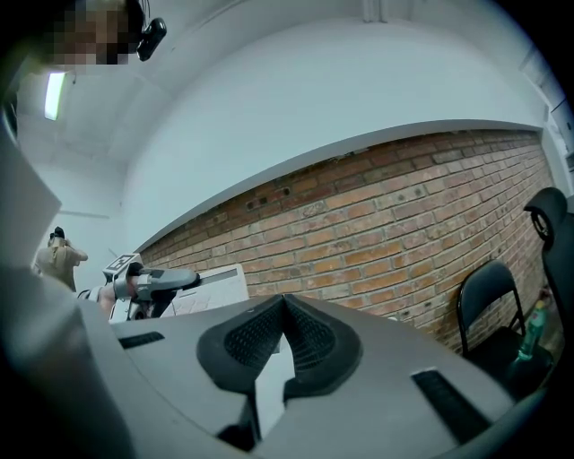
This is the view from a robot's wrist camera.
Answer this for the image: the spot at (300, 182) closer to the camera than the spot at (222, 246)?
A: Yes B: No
A
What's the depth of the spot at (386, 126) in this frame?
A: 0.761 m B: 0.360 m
B
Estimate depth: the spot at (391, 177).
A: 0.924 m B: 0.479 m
B
